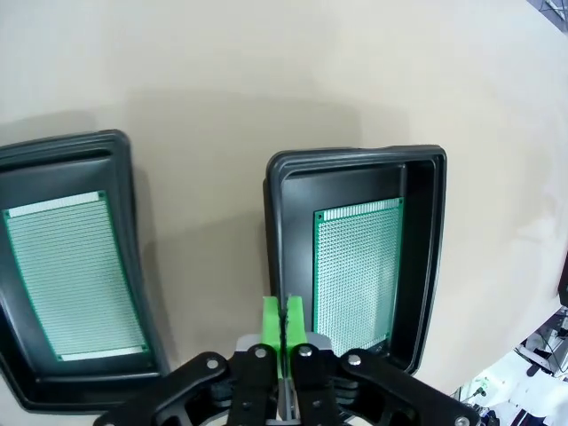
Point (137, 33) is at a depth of 16 centimeters.
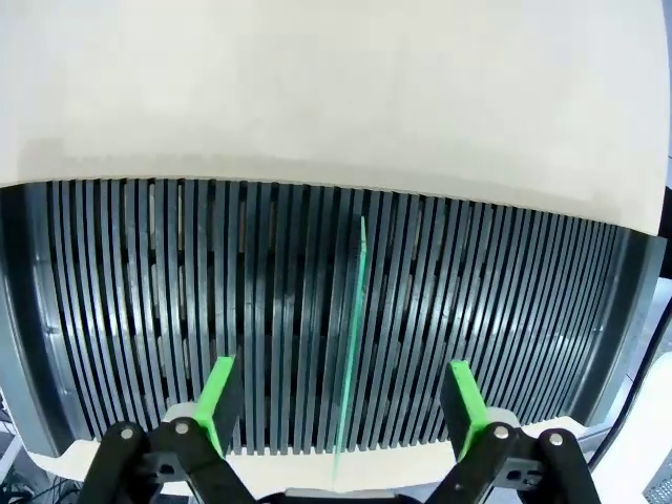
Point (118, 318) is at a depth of 19 centimeters.
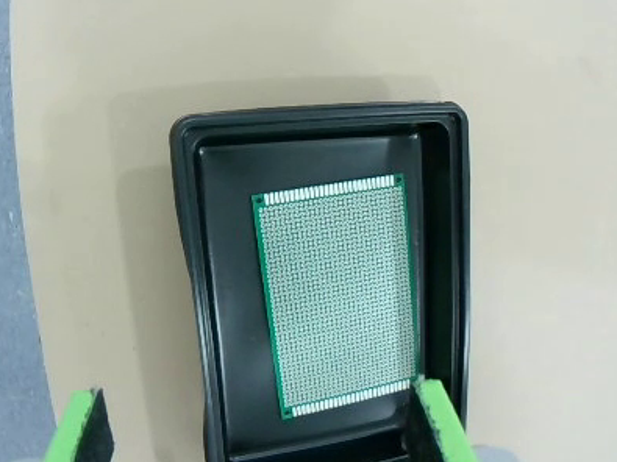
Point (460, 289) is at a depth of 27 centimeters.
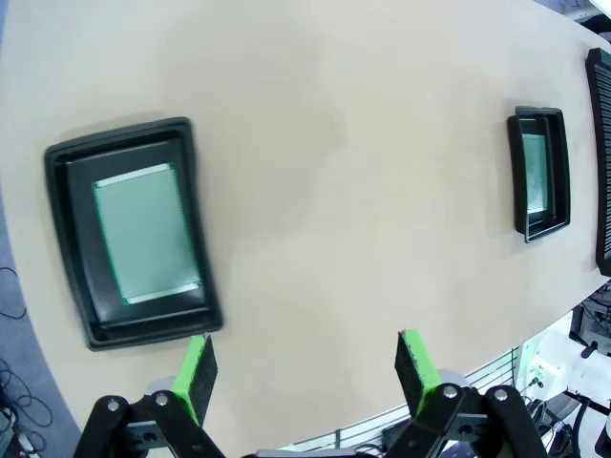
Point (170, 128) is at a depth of 26 centimeters.
